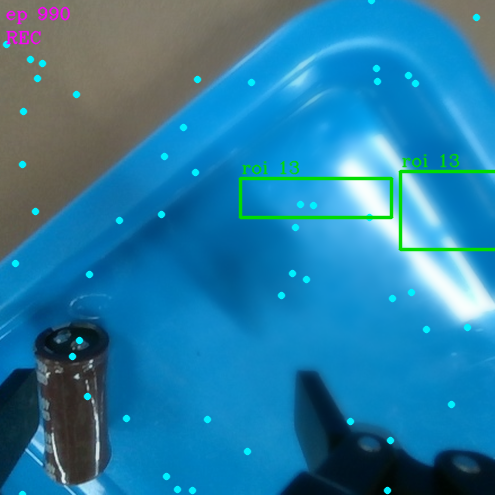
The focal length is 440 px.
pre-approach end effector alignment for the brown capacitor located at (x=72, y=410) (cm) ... 3.7 to the left, 1.0 down
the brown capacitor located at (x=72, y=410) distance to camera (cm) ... 17.1
